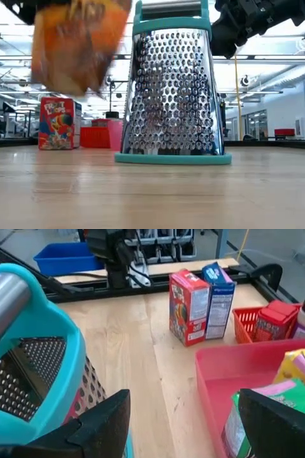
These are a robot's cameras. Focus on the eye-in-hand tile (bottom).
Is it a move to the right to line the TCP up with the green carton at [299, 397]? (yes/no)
yes
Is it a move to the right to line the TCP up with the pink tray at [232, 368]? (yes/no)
yes
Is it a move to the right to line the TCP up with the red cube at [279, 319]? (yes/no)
yes
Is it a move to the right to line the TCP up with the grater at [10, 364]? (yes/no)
no
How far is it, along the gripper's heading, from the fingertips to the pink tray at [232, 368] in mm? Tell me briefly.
Estimated 253 mm.
